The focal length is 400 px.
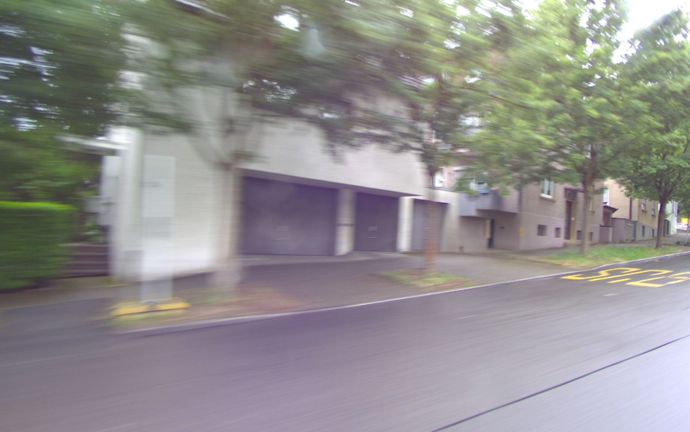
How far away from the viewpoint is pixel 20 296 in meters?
8.03

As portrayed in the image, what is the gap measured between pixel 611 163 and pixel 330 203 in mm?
11800

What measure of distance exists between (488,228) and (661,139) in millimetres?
7544

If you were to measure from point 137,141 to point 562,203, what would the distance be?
21.4 meters

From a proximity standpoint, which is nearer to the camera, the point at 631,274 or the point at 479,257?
the point at 631,274

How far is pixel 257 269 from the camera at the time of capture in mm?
10297

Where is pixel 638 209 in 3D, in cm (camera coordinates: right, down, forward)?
(2341, -50, 3177)

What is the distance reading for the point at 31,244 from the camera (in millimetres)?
8297

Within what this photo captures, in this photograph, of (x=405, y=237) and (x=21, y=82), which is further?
(x=405, y=237)

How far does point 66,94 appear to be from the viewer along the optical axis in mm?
6090

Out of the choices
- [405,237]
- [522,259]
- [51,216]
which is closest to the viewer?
[51,216]

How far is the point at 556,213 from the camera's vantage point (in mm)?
21829

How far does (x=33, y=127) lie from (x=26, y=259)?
2.64 meters

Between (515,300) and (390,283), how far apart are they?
285cm

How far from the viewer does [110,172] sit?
13864mm

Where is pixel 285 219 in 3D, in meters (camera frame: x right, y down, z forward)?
(-2.04, 0.13, 13.68)

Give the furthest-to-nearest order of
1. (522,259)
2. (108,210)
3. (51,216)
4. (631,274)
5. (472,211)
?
(472,211), (522,259), (108,210), (631,274), (51,216)

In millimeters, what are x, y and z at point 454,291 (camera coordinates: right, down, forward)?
(2425, 1604, 8826)

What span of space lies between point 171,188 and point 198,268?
211 centimetres

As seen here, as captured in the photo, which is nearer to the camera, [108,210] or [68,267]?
[68,267]

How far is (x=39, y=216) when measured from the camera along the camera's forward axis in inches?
332

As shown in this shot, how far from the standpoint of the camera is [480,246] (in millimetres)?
18444

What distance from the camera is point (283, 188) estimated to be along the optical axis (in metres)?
13.6
